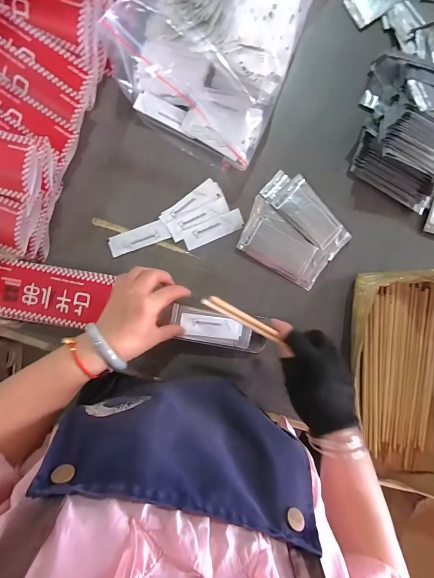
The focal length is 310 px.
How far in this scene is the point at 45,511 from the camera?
205mm

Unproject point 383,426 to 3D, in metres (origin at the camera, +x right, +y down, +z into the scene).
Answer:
(0.243, 0.202, 0.448)

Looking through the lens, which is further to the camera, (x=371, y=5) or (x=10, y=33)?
(x=371, y=5)

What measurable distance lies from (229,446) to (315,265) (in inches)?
11.18

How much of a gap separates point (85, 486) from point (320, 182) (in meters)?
0.47

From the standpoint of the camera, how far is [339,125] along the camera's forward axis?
0.47 m

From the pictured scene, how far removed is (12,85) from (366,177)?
1.679 feet

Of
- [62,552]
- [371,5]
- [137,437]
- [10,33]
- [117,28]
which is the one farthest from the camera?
[371,5]

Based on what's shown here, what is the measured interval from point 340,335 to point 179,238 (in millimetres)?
289

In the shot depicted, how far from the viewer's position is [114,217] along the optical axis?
45.5 cm

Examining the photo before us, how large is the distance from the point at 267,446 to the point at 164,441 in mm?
100

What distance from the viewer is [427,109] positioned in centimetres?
38.3

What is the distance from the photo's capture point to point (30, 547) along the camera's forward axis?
0.612 feet

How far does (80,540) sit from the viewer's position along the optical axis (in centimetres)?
19.2

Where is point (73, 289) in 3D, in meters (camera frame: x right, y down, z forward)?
(-0.201, 0.001, 0.431)

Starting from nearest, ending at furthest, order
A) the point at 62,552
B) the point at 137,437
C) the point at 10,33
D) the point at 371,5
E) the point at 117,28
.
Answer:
the point at 62,552 → the point at 137,437 → the point at 117,28 → the point at 10,33 → the point at 371,5

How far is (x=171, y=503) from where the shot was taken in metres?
0.22

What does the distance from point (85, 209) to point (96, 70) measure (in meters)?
0.19

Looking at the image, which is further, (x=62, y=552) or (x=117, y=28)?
(x=117, y=28)

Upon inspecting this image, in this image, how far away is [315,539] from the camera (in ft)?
0.78

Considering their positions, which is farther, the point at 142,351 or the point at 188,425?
the point at 142,351

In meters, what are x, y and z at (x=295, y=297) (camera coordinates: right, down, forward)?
(0.121, 0.013, 0.472)

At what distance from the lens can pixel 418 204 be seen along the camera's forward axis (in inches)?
17.94
